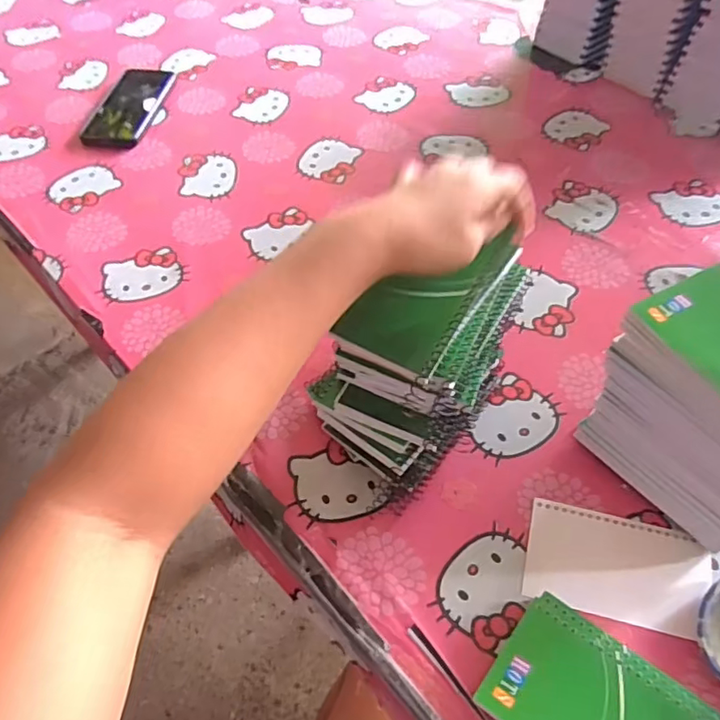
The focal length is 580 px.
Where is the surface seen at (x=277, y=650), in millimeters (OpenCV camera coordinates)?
(-175, 623, 1170)

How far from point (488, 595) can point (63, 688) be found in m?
0.29

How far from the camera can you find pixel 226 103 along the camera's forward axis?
820 millimetres

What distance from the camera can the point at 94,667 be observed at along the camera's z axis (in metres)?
0.20

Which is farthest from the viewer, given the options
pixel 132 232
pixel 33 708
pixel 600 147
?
pixel 600 147

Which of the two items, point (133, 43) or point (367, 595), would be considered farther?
point (133, 43)

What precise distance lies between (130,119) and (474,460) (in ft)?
2.11

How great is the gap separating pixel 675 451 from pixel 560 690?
0.596 feet

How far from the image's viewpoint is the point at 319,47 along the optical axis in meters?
0.91

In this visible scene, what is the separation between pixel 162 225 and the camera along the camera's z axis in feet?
2.17

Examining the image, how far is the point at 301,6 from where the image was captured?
100.1 centimetres

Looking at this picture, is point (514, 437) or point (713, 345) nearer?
point (713, 345)

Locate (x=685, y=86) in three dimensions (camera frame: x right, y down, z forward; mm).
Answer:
(415, -340, 768)

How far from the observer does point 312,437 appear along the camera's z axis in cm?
48.7

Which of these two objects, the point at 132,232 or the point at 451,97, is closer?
the point at 132,232

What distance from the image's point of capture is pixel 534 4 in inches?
37.95

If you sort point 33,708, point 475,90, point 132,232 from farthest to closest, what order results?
point 475,90, point 132,232, point 33,708

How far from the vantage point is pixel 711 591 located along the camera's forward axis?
0.38 metres

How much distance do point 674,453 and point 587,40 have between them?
2.199 feet

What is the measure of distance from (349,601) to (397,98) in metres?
0.67

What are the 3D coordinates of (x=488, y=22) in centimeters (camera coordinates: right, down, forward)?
(19.6, -50.4, 93.6)

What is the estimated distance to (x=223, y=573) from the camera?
128.5 centimetres

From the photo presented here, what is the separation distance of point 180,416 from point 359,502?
8.55 inches
